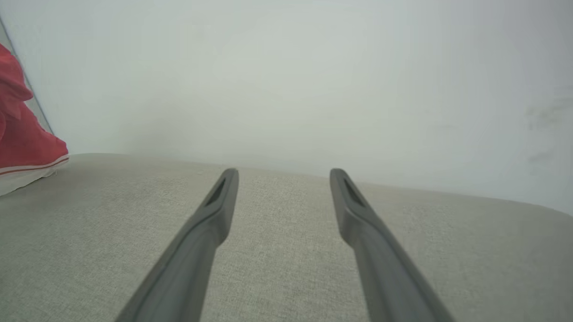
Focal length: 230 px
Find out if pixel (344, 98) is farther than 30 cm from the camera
yes
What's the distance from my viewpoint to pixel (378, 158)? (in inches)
I'd estimate 21.8 in.
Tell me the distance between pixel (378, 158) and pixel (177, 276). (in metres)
Roughly 0.553 m in a straight line.
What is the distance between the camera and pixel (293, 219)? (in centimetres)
Looks like 31.8 cm.
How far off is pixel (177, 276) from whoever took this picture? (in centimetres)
Approximately 6.0 cm.
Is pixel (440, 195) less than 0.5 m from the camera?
yes
